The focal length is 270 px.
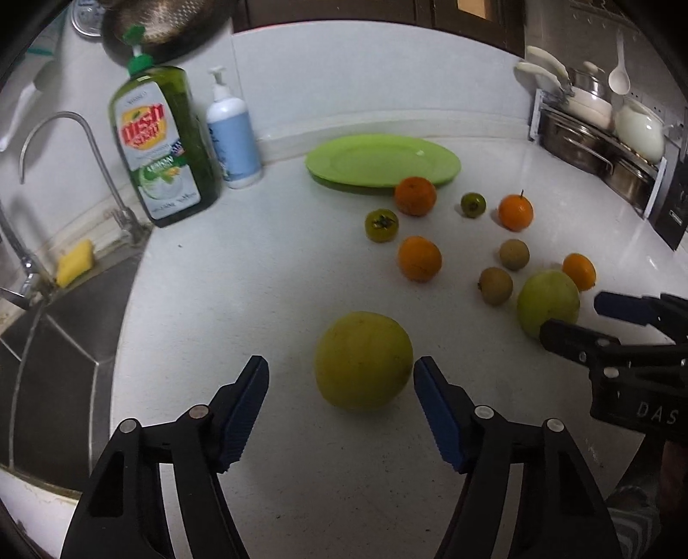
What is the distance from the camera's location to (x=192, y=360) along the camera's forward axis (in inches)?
6.48

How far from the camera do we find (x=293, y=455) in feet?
0.398

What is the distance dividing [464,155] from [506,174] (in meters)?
0.085

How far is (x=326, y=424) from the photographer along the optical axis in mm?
133

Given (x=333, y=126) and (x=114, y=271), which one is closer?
(x=114, y=271)

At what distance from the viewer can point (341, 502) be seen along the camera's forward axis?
0.335ft

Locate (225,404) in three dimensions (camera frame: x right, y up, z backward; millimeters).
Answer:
(-39, -38, -77)

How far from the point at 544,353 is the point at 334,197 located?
0.867ft

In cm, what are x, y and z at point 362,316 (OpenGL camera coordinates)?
(1.0, -1.2, -12.5)

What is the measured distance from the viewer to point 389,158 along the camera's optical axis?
0.357 meters

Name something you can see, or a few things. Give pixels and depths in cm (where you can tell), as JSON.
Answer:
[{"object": "sink", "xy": [50, 344]}, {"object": "yellow-green round fruit", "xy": [364, 358], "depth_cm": 11.0}, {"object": "green dish soap bottle", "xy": [166, 145], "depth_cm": 22.7}, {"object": "white pump bottle", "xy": [232, 129], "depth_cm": 27.6}]

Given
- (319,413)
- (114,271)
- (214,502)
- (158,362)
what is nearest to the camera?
(214,502)

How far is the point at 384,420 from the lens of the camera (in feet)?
0.430

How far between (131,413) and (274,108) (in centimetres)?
44.8

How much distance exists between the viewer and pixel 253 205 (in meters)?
0.303

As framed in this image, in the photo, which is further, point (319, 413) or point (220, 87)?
point (220, 87)

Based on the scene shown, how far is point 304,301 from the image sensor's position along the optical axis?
193 mm

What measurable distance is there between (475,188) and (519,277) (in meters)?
0.167
